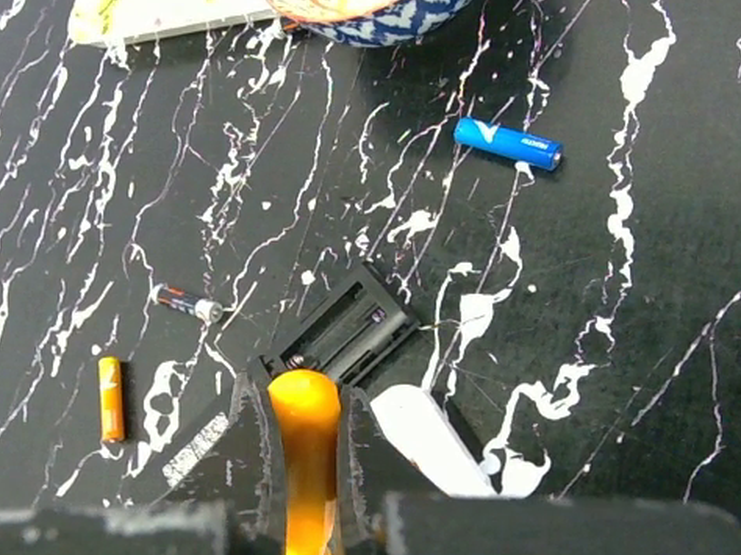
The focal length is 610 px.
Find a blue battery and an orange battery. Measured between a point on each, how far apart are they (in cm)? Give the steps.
Blue battery: at (543, 152), depth: about 22.7 cm
Orange battery: at (111, 397), depth: about 30.8 cm
Gap across the image: about 21.5 cm
Depth gap = 30.8 - 22.7 = 8.1 cm
Straight-line distance = sqrt(gap across the image^2 + depth gap^2) = sqrt(21.5^2 + 8.1^2) = 23.0 cm
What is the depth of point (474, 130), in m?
0.243
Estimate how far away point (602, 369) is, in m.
0.207
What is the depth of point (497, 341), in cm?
22.8
